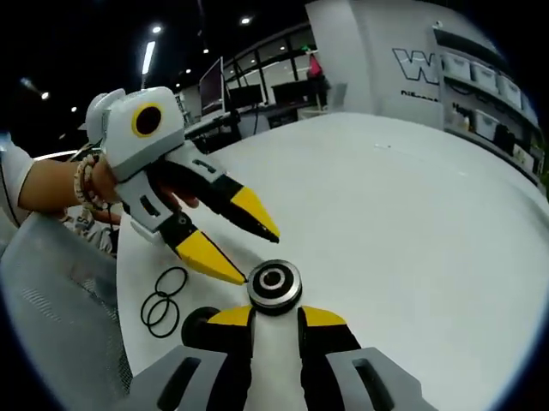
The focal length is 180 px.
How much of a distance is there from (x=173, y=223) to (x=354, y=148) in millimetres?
398

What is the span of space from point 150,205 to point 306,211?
17.1 centimetres

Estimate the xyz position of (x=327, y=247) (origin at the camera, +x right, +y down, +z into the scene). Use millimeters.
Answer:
(49, 29, 170)

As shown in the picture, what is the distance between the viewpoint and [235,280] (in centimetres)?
11.0

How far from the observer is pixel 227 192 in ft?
0.443

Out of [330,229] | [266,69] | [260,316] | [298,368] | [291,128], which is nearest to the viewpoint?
[298,368]

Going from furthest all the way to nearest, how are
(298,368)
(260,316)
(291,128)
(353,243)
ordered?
(291,128), (353,243), (260,316), (298,368)

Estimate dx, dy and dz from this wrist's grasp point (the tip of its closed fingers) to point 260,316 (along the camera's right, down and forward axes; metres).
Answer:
(-0.017, 0.015, 0.001)

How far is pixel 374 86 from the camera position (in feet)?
4.968

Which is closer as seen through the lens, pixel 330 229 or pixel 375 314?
pixel 375 314

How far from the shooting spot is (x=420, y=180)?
23.1cm

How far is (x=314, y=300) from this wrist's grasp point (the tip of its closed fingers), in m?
0.026

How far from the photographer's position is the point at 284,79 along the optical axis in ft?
10.038

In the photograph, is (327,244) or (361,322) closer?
(361,322)

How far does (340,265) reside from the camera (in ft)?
0.495

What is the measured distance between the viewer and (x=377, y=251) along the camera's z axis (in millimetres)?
152

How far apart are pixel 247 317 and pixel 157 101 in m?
0.160

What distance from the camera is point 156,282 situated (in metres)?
0.163

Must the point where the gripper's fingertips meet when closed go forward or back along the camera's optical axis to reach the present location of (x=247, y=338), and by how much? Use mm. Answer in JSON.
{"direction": "back", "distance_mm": 53}

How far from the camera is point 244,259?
0.176 metres

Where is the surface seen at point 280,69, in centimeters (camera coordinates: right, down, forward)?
(7.1, -321.9, 295.7)

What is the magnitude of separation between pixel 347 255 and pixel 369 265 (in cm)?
2.3

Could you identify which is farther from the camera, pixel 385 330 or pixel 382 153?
pixel 382 153

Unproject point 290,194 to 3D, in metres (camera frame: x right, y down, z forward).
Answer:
(0.019, -0.033, 0.257)

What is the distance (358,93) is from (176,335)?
2485mm

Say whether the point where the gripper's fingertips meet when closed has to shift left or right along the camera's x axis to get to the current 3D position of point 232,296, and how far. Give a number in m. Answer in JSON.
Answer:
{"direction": "left", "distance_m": 0.042}

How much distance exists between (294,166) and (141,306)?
1.084ft
